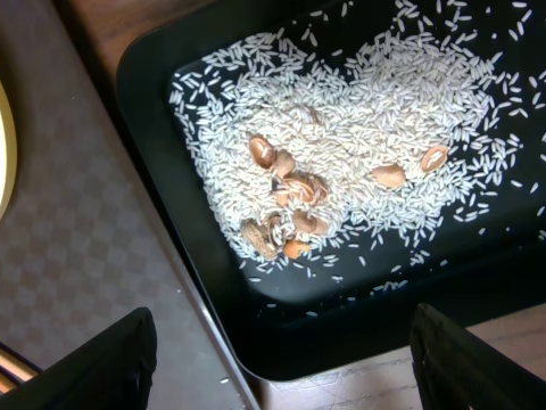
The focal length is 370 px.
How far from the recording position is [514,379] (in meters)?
0.059

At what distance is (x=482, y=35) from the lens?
18.9 cm

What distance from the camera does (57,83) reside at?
21.0 centimetres

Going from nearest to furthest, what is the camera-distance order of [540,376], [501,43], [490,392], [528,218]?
[490,392]
[501,43]
[528,218]
[540,376]

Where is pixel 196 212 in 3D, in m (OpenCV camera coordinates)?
(-0.045, 0.004, 0.217)

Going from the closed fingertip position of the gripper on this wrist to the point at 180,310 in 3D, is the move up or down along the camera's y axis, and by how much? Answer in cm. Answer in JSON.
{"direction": "down", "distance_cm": 3.3}

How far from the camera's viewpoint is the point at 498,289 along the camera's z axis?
19.9cm

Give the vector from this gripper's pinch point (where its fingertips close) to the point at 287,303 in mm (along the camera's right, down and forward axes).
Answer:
(8, 27, 136)

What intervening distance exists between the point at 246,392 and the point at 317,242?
0.113 meters

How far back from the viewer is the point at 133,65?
0.652 feet

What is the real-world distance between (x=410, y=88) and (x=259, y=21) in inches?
3.45

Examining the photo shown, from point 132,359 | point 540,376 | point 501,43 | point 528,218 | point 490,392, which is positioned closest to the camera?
point 490,392

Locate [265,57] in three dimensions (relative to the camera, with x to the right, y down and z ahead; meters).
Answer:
(-0.004, -0.080, 0.199)

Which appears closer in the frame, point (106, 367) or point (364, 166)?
point (106, 367)

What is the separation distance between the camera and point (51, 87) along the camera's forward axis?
210 mm

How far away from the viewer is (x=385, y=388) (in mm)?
240

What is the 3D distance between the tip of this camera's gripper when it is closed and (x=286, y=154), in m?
0.127

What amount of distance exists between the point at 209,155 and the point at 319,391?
0.168 metres

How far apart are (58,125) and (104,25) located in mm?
63

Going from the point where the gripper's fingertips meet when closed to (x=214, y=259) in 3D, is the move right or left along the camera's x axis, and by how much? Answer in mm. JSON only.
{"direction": "left", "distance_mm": 35}

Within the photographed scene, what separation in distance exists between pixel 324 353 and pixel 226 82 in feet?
0.520

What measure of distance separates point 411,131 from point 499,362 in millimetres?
156

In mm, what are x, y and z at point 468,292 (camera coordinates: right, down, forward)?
(111, 49, 207)

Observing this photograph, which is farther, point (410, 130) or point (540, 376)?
point (540, 376)

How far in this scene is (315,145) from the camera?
0.669 feet

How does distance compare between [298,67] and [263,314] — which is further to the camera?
[263,314]

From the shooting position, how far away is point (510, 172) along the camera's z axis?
0.204 m
